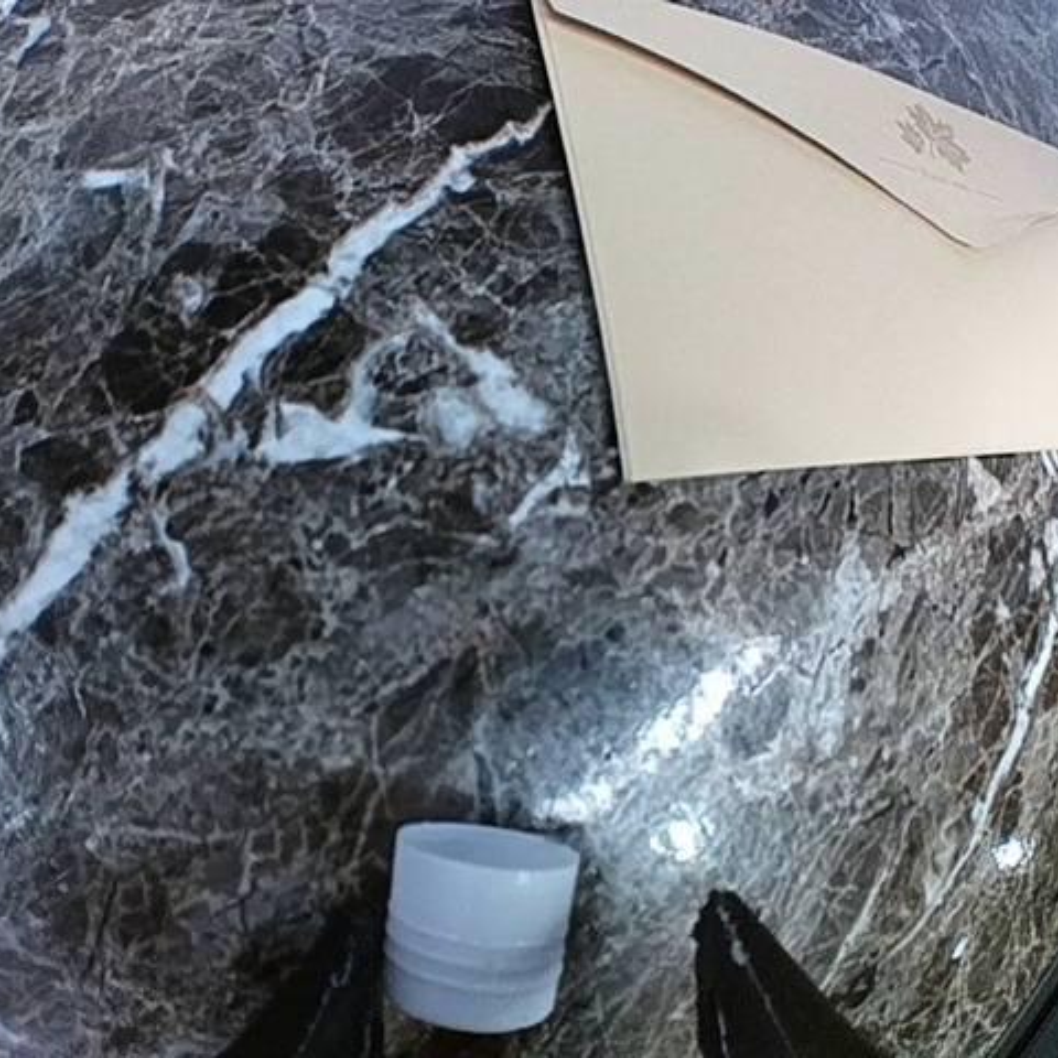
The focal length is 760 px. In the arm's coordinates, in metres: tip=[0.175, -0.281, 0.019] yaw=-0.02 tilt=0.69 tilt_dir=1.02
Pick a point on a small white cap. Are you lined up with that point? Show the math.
Small white cap: pixel (483, 893)
Where the gripper would land if lowered straight down: (544, 932)
Gap right in the picture ≈ -0.012 m
Gap up in the picture ≈ 0.010 m
Picture right, in the arm's axes = (cos(yaw), sin(yaw)) = (cos(-0.02), sin(-0.02)) = (1.000, -0.020)
Picture up, in the arm's axes = (-sin(yaw), cos(yaw)) = (0.020, 1.000)
Move = gap right · picture right + gap up · picture up = -0.012 · (1.000, -0.020) + 0.010 · (0.020, 1.000) = (-0.012, 0.010) m
Target = tip + move = (0.175, -0.281) + (-0.012, 0.010) = (0.163, -0.271) m
Distance to move = √((-0.012)² + 0.010²) = 0.016 m
Lined up (within 0.02 m)? 0.016 < 0.02, so yes
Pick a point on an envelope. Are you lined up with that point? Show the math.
Envelope: pixel (845, 270)
Where the gripper would land if lowered straight down: (544, 932)
Gap right in the picture ≈ 0.073 m
Gap up in the picture ≈ 0.114 m
Picture right, in the arm's axes = (cos(yaw), sin(yaw)) = (cos(-0.02), sin(-0.02)) = (1.000, -0.020)
Picture up, in the arm's axes = (-sin(yaw), cos(yaw)) = (0.020, 1.000)
Move = gap right · picture right + gap up · picture up = 0.073 · (1.000, -0.020) + 0.114 · (0.020, 1.000) = (0.075, 0.113) m
Target = tip + move = (0.175, -0.281) + (0.075, 0.113) = (0.250, -0.168) m
Distance to move = √(0.075² + 0.113²) = 0.136 m
Lined up (within 0.02 m)? 0.136 ≥ 0.02, so no
